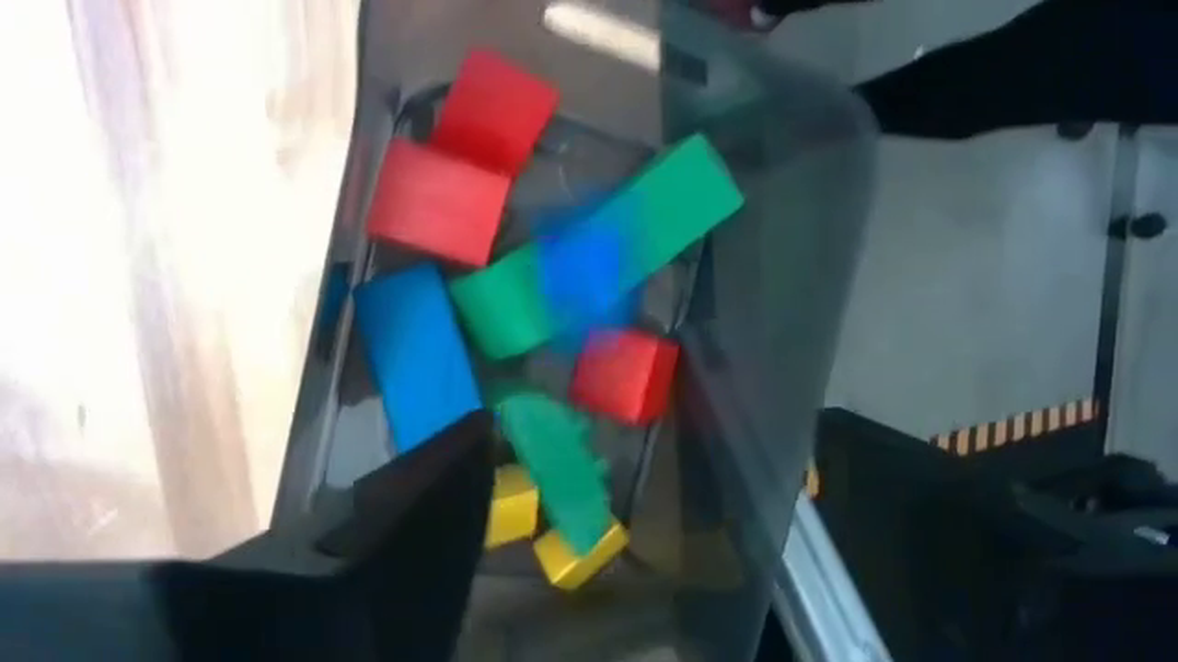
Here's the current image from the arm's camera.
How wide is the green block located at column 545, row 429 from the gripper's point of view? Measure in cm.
About 2.3 cm.
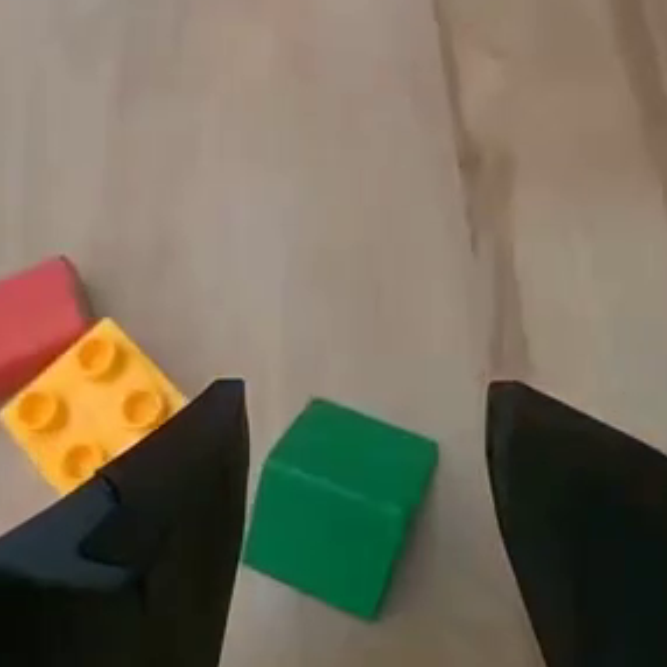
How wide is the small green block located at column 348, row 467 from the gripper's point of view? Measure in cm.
About 3.0 cm.
